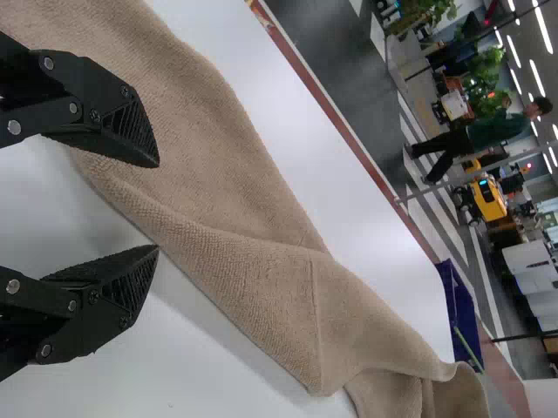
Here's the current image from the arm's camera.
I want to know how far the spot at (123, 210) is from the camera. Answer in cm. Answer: 21.2 cm.
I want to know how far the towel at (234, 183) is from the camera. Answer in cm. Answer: 28.5 cm.
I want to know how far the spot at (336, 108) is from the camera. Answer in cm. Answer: 314.3 cm.
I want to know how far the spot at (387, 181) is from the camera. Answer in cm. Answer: 357.4 cm.
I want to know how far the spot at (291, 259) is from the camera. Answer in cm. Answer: 27.6 cm.
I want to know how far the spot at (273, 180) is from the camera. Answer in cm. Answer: 30.6 cm.
